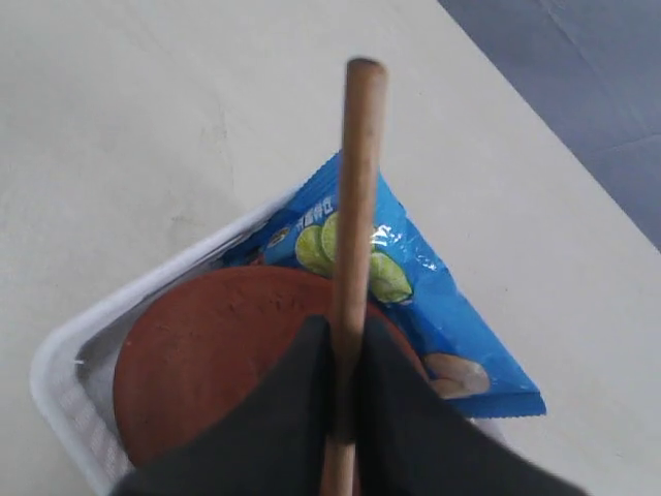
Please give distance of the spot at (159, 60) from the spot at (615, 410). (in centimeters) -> 42.8cm.
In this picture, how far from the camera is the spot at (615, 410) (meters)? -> 0.415m.
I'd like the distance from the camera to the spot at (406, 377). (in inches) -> 3.5in.
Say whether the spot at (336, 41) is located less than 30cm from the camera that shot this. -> No.
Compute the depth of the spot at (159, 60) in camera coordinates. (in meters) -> 0.303m.
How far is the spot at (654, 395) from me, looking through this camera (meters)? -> 0.440m.
